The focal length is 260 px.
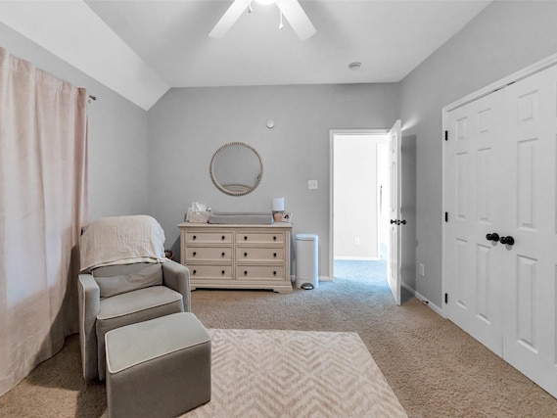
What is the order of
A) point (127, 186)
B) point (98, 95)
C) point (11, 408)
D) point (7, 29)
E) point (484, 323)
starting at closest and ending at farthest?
point (11, 408), point (7, 29), point (484, 323), point (98, 95), point (127, 186)

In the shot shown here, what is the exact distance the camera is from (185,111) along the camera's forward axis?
364 centimetres

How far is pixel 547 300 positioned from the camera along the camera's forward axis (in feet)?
5.32

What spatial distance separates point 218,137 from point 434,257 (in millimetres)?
2997

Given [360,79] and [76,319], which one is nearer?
[76,319]

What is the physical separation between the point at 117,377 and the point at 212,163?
281 centimetres

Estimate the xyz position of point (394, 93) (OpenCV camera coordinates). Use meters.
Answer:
(1.52, -1.53, 3.50)

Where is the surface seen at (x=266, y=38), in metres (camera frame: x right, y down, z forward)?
(-0.11, -1.59, 2.45)

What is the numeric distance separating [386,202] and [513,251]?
10.2ft

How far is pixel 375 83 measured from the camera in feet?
11.5

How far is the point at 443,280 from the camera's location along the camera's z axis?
2556mm

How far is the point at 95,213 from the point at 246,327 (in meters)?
1.87

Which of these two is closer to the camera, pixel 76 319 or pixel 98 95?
pixel 76 319

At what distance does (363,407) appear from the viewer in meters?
1.46

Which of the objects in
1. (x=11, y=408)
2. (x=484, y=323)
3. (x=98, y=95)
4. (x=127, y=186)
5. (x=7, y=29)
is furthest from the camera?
(x=127, y=186)

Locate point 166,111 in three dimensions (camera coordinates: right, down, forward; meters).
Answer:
(-1.56, -1.37, 3.64)

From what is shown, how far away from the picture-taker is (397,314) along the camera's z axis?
2609mm

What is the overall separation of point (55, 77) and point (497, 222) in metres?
3.49

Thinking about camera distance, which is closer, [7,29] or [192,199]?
[7,29]

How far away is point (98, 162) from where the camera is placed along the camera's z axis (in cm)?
265

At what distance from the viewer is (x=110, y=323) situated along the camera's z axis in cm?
161

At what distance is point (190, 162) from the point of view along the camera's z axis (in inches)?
144

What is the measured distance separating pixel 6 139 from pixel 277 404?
228 centimetres
